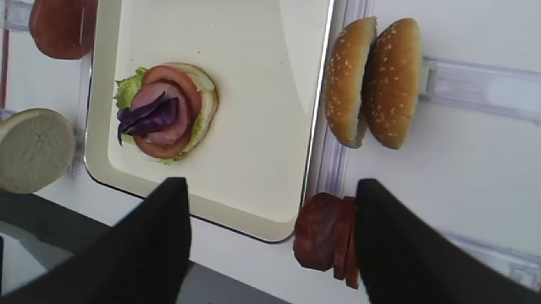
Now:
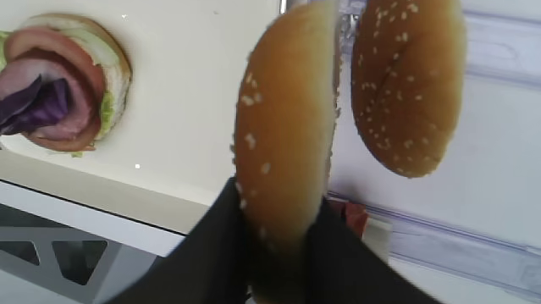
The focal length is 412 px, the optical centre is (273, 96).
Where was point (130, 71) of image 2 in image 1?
[217, 102]
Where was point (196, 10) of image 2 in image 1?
[268, 61]
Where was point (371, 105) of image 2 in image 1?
[373, 95]
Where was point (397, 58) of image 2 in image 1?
[386, 60]
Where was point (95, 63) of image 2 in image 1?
[198, 90]
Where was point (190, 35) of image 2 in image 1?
[261, 78]
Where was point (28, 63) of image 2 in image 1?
[157, 85]
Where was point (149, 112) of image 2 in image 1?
[224, 134]
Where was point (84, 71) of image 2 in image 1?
[190, 95]
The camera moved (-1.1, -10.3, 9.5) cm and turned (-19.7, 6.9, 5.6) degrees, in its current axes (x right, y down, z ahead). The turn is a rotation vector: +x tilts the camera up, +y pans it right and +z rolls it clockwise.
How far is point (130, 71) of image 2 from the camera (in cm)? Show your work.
In image 1: (217, 102)
Lens distortion: small
Without the rotation = (217, 102) rotated by (19.7, -6.9, -5.6) degrees = (154, -38)
Disparity in y = -38 − 71 = -109 px
Pixels from centre = -38 − 96 = -134 px
Depth = (focal length × move down − pixels from centre × move ahead) ÷ disparity = (412 × (-10.3) − (-134) × 9.5) ÷ (-109) = (-4243.6 − (-1273)) ÷ (-109) = -2970.6 ÷ (-109) = 27.3 cm
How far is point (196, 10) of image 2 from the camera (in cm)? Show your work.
In image 1: (268, 61)
Lens distortion: small
Without the rotation = (268, 61) rotated by (19.7, -6.9, -5.6) degrees = (203, -90)
Disparity in y = -90 − 10 = -100 px
Pixels from centre = -90 − 96 = -186 px
Depth = (focal length × move down − pixels from centre × move ahead) ÷ disparity = (412 × (-10.3) − (-186) × 9.5) ÷ (-100) = (-4243.6 − (-1767)) ÷ (-100) = -2476.6 ÷ (-100) = 24.8 cm
